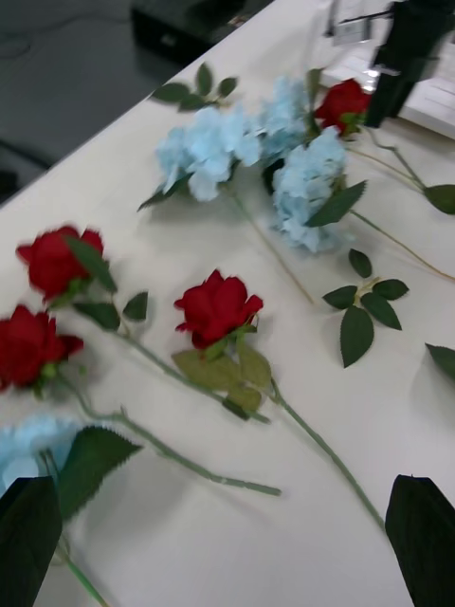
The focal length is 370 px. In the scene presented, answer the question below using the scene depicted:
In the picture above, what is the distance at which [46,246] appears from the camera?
0.38 meters

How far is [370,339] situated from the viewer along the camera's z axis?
42.5cm

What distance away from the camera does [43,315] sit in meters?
0.36

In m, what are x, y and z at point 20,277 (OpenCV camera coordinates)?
(-0.238, -0.031, 0.429)

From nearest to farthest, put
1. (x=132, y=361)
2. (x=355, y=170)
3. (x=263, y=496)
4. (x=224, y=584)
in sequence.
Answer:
(x=224, y=584) → (x=263, y=496) → (x=132, y=361) → (x=355, y=170)

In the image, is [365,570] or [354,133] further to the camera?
[354,133]

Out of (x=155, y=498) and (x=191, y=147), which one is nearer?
(x=155, y=498)

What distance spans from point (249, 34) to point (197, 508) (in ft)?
2.98

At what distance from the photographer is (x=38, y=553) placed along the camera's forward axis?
9.1 centimetres

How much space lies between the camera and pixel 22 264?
439 millimetres

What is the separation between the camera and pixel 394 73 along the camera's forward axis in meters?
0.42

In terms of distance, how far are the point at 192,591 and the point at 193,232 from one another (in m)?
0.38

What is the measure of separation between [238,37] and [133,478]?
2.845 feet

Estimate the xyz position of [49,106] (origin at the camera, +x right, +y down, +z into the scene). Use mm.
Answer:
(-859, -965, 1800)

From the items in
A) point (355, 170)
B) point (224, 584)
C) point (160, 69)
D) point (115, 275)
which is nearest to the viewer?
point (224, 584)

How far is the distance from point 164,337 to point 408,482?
1.100ft

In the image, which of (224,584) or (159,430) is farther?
(159,430)

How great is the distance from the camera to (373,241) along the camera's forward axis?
0.52 meters

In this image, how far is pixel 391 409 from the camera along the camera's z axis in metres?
0.39

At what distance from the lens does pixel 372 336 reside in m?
0.43

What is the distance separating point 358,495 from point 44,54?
2.57m

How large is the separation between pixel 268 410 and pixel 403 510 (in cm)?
28.9

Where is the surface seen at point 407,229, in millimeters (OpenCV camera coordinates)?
(265, -109, 539)
